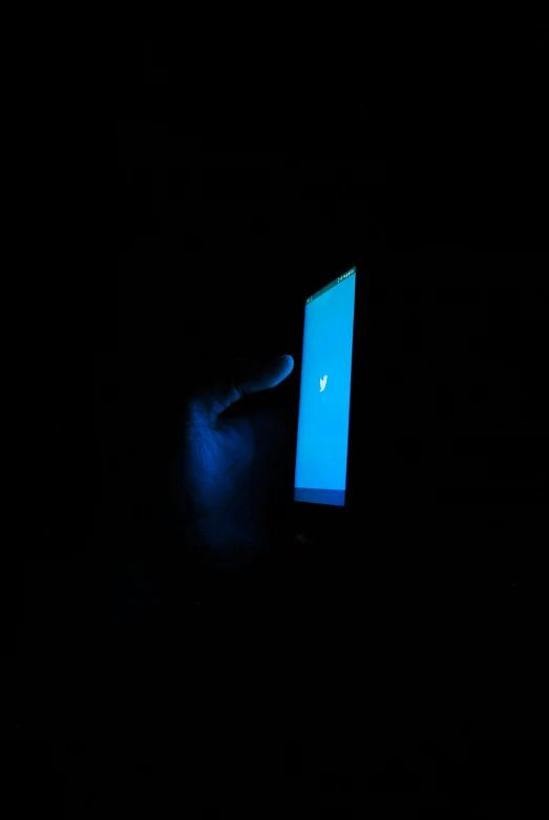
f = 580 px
Input: Need depth of the smartphone from the camera.
Output: 11.9 inches
